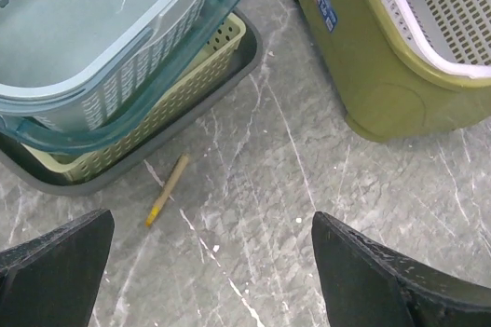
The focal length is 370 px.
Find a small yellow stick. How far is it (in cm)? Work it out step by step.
Pixel: (168, 190)
Endpoints: (146, 225), (187, 154)
Size in the image = sqrt((187 - 146)^2 + (225 - 154)^2) = 82 px
Actual size: about 10.2 cm
Depth = focal length * actual size / size in the image = 370 * 10.2 / 82 = 46.0 cm
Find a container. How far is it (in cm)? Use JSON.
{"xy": [395, 80], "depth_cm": 41.8}
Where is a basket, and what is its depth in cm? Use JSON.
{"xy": [450, 6], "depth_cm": 55.3}
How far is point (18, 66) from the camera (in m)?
0.378
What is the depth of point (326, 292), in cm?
13.3
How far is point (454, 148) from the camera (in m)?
0.554
